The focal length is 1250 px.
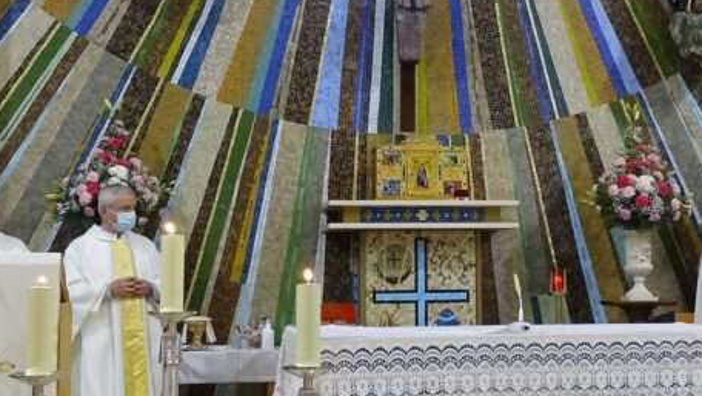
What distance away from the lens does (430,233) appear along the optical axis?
27.7 feet

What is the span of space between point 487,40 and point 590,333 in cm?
364

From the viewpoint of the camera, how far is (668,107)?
887 centimetres

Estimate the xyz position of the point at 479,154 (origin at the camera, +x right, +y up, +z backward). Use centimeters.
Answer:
(91, 31, -883)

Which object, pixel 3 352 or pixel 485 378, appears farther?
pixel 485 378

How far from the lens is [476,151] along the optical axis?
8830mm

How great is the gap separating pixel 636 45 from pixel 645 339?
370 cm

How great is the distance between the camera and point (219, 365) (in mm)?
7660

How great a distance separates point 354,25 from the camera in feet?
29.2

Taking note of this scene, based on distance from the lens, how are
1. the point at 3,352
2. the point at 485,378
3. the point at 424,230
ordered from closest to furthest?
the point at 3,352 < the point at 485,378 < the point at 424,230

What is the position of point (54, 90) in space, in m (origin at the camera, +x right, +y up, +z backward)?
(-1.94, 0.71, -8.37)

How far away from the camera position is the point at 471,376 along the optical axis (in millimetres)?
5662

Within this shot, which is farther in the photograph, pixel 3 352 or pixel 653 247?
pixel 653 247

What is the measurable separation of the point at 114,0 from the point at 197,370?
8.57 ft

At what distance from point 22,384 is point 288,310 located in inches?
163

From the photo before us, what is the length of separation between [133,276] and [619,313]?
339cm

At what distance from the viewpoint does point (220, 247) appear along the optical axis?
854 centimetres

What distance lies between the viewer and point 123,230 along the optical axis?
741 centimetres

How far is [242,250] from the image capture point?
856cm

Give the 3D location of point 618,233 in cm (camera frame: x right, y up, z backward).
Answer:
(181, -24, -838)

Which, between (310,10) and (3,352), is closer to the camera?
(3,352)

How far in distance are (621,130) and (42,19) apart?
4.05 metres

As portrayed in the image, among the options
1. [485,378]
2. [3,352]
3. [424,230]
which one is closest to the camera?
[3,352]
